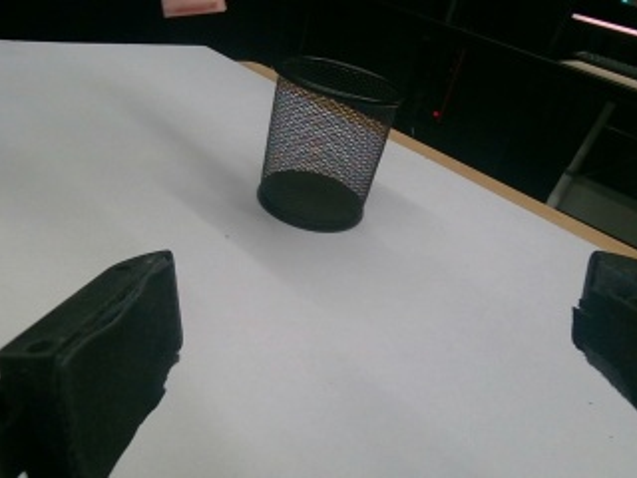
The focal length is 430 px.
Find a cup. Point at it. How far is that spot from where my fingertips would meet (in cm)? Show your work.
Where the fingertips would meet: at (375, 264), depth ≈ 11.2 cm
Cup: at (325, 146), depth ≈ 27.3 cm
Ahead = object depth − fingertip depth = 27.3 − 11.2 = 16.1 cm
Right of the fingertips ≈ -1.9 cm
Down from the fingertips ≈ -6.5 cm
Total distance = √(ahead² + right² + down²) = √(16.1² + (-1.9)² + (-6.5)²) = 17.5 cm
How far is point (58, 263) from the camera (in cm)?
22.1
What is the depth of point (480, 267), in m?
0.318
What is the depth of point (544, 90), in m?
1.549
